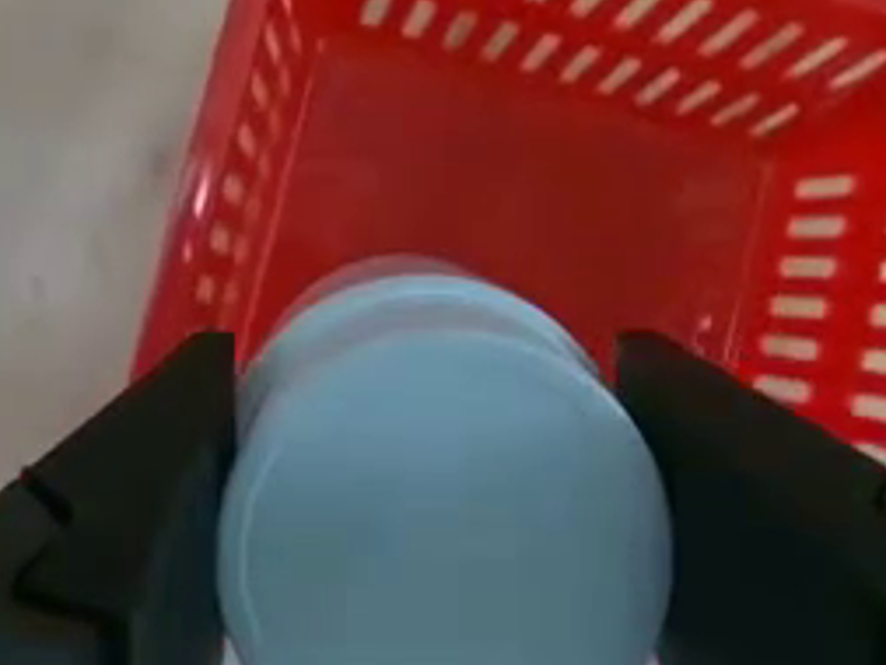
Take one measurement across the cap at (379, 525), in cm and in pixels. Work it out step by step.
Real span ≈ 3.5 cm
Endpoints: (222, 525), (670, 525)
Apparent span = 670 − 222 = 448 px
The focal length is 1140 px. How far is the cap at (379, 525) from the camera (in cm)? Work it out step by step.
Distance = focal length × real span ÷ apparent span = 1140 × 3.5 ÷ 448 = 8.9 cm
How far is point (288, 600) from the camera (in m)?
0.09
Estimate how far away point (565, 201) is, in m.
0.20
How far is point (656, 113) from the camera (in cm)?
20.2
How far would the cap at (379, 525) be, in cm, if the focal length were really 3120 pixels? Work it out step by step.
Distance = focal length × real span ÷ apparent span = 3120 × 3.5 ÷ 448 = 24.4 cm
